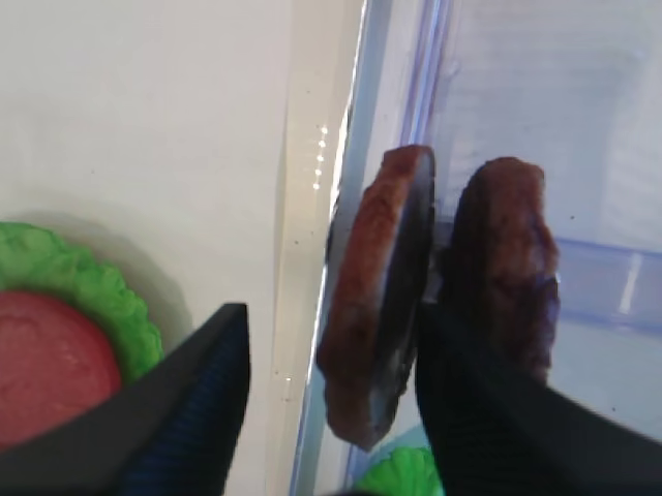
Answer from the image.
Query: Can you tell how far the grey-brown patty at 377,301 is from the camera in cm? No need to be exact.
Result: 12 cm
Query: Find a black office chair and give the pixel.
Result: Not visible
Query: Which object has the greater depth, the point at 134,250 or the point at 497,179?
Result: The point at 134,250
